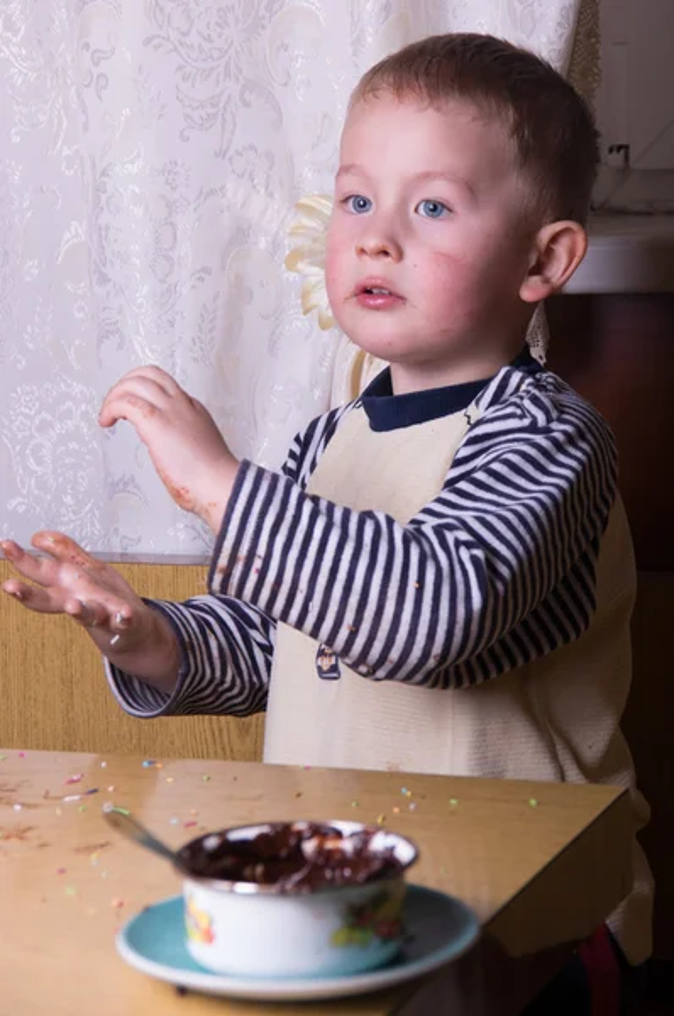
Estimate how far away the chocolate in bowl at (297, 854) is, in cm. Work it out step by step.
Edge pixels: (180, 864), (417, 852)
Real size ≈ 9.2 cm
Size in the image = sqrt((417 - 180)^2 + (864 - 852)^2) = 237 px
Focal length ≈ 2560 px
Depth = focal length * real size / size in the image = 2560 * 9.2 / 237 = 99.4 cm
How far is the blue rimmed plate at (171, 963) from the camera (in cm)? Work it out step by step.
Edge pixels: (118, 954), (478, 936)
Real size ≈ 13.5 cm
Size in the image = sqrt((478 - 118)^2 + (954 - 936)^2) = 360 px
Depth = focal length * real size / size in the image = 2560 * 13.5 / 360 = 96.0 cm
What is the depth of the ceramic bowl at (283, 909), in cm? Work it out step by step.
Edge pixels: (183, 900), (405, 889)
Real size ≈ 8.2 cm
Size in the image = sqrt((405 - 183)^2 + (900 - 889)^2) = 222 px
Depth = focal length * real size / size in the image = 2560 * 8.2 / 222 = 94.6 cm
